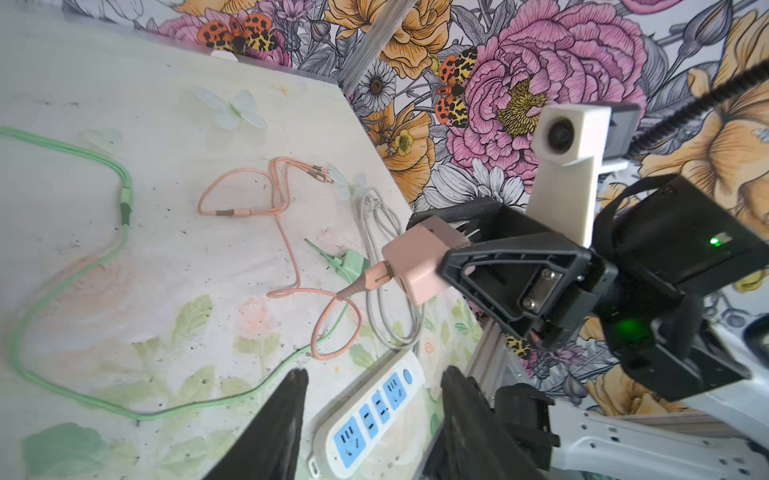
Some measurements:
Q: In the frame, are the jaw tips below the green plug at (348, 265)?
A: Yes.
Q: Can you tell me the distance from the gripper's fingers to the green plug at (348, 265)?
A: The gap is 339 millimeters.
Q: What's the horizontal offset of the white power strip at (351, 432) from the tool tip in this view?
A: Should be 25 millimeters left.
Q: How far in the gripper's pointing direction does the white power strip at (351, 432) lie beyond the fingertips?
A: It's 122 millimeters.
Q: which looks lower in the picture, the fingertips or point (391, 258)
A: In the picture, the fingertips appear lower than point (391, 258).
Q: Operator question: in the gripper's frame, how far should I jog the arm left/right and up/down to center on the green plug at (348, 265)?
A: You'd move 37 millimeters left and 151 millimeters down.
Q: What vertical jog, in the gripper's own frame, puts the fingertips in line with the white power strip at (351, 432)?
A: Nudge it 250 millimeters down.
